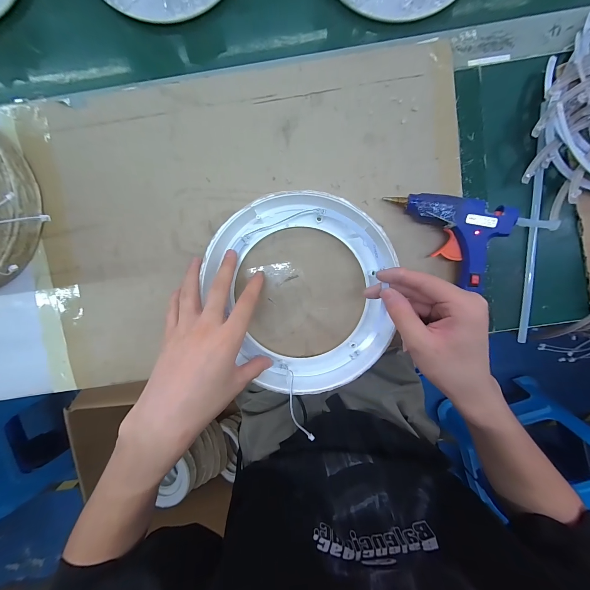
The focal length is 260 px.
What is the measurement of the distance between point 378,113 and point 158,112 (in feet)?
0.807

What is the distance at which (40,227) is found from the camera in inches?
12.11

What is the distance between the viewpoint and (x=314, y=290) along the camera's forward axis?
1.022 ft

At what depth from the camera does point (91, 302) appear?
1.053ft

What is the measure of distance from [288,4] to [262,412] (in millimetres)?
575

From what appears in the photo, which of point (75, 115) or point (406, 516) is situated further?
point (406, 516)

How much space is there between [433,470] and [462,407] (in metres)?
0.222

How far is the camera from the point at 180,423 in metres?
0.198

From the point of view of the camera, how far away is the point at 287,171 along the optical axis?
0.297m

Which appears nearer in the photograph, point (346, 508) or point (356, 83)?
point (356, 83)

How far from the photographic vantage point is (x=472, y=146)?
294 millimetres

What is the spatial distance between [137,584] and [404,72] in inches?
22.20

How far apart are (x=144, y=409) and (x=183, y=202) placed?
0.727 feet

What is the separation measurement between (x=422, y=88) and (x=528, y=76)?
115 millimetres

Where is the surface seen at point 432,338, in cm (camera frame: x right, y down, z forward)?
(11.8, 3.7, 22.3)

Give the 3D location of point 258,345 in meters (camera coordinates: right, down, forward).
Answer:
(-0.044, 0.061, 0.314)

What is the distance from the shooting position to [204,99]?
0.954 ft

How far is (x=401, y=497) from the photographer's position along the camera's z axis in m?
0.350

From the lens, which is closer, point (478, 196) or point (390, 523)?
point (478, 196)

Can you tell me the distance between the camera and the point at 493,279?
30.7cm

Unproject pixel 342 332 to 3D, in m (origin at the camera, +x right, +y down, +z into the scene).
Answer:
(0.057, 0.044, 0.311)
